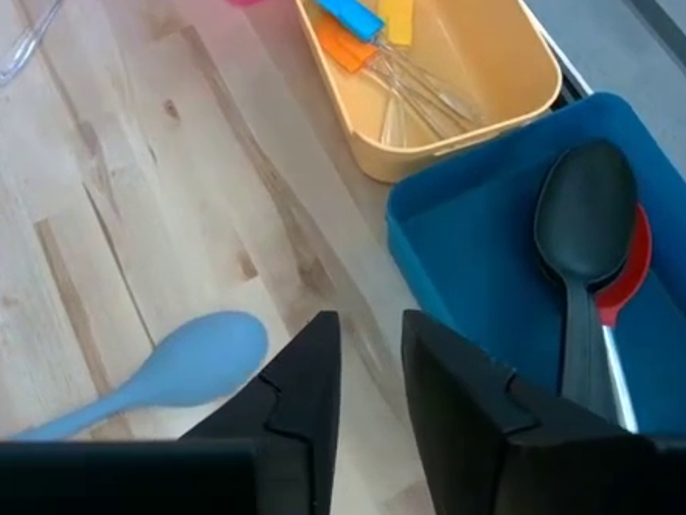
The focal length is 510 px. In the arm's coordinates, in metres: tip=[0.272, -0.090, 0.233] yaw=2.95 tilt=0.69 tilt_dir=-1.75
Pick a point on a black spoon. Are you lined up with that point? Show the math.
Black spoon: at (582, 239)
Where the gripper would land if it went straight down: (349, 397)
Error right in the image ≈ 0.156 m
Error up in the image ≈ 0.100 m
Image right, in the arm's axes = (cos(yaw), sin(yaw)) = (cos(2.95), sin(2.95)) = (-0.982, 0.190)
Image up, in the arm's axes = (-sin(yaw), cos(yaw)) = (-0.190, -0.982)
Move = error right × image right + error up × image up = 0.156 × (-0.982, 0.190) + 0.100 × (-0.190, -0.982) = (-0.172, -0.069) m
Target = tip + move = (0.272, -0.090) + (-0.172, -0.069) = (0.100, -0.159) m
Length of the move = √((-0.172)² + (-0.069)²) = 0.185 m
Lined up (within 0.02 m)? 0.185 ≥ 0.02, so no
